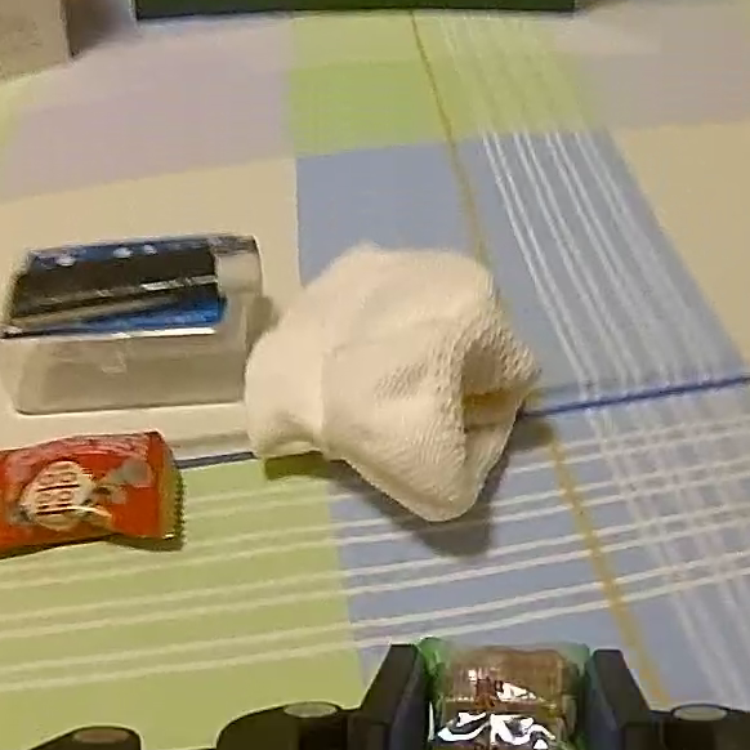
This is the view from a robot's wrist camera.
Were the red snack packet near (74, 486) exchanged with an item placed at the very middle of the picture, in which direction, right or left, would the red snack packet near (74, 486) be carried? Right.
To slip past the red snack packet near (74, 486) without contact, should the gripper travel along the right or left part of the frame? Right.
